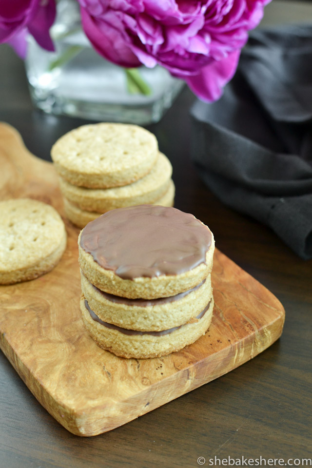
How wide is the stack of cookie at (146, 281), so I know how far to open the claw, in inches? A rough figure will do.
3 in
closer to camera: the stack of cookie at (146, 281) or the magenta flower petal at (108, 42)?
the stack of cookie
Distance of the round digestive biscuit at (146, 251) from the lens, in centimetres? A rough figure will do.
40 cm
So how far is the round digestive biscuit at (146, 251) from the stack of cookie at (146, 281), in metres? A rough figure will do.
0.02 m
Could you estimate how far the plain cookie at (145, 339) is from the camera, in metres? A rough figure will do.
0.41 m
